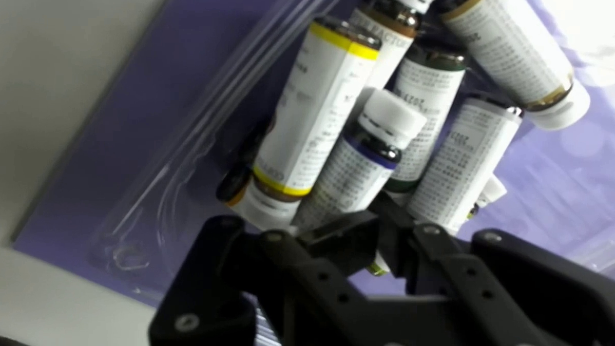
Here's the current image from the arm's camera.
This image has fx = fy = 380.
Question: distance camera the point at [162, 16]
Answer: Maybe 14.6 cm.

Question: distance camera the yellow-banded bottle @ [314, 113]
Answer: Roughly 12.4 cm.

Question: Depth of the point at [343, 302] from the viewer?
Answer: It's about 8.6 cm away.

Question: Tell me how far into the scene the purple-banded bottle @ [351, 178] sits, measured from the camera.
Answer: Roughly 14.7 cm from the viewpoint.

